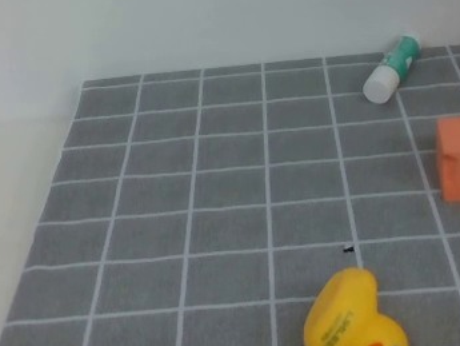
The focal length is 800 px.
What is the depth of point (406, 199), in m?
0.494
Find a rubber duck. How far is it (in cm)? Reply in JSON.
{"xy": [348, 330], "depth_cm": 37.0}
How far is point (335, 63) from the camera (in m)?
0.650
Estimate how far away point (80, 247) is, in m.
0.493
